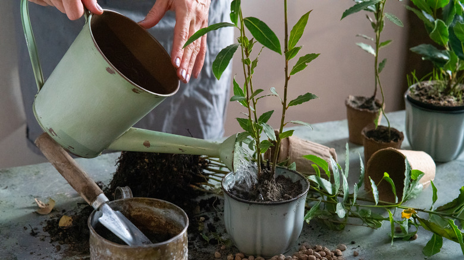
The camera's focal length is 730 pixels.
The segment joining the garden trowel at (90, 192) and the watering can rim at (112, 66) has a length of 19.8 centimetres.
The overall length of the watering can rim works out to 17.6 centimetres.
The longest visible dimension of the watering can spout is 19.6 centimetres.
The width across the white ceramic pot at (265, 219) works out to 14.2 centimetres.
